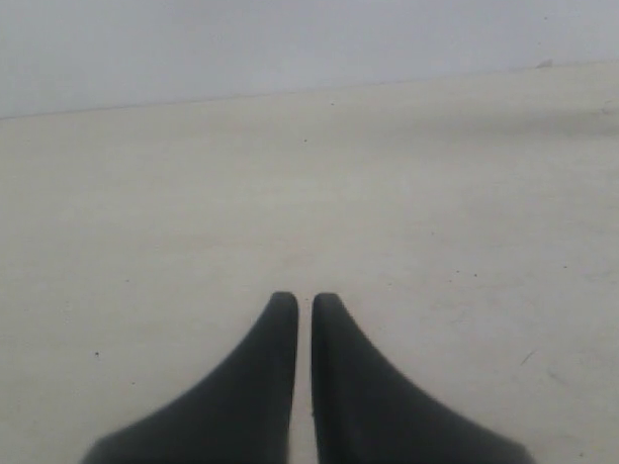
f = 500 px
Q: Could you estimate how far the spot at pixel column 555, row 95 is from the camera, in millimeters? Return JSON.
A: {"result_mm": 550}
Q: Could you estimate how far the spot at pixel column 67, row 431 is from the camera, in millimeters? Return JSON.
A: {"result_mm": 290}
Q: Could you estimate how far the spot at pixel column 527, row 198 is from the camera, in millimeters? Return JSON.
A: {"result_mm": 410}
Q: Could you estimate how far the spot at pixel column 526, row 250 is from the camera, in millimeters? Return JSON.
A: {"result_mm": 362}
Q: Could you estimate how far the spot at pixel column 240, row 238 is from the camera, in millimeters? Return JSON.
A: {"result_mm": 413}
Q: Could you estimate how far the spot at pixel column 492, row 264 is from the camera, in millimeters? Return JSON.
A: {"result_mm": 354}
